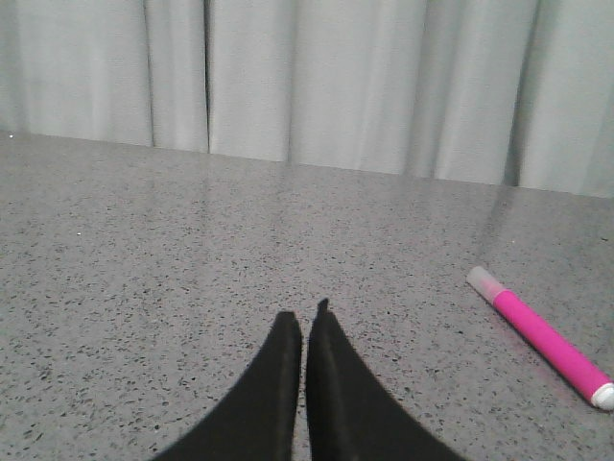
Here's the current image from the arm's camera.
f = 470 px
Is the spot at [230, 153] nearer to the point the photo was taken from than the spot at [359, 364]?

No.

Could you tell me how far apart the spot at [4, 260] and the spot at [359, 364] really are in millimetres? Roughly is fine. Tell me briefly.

approx 322 millimetres

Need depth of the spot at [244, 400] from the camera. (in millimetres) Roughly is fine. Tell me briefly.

Looks like 75 millimetres.

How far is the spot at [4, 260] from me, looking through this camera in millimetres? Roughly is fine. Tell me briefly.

About 326 millimetres.

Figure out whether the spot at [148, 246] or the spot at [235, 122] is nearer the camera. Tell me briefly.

The spot at [148, 246] sits closer.

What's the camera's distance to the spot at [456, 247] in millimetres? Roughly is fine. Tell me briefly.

It's roughly 427 millimetres from the lens.

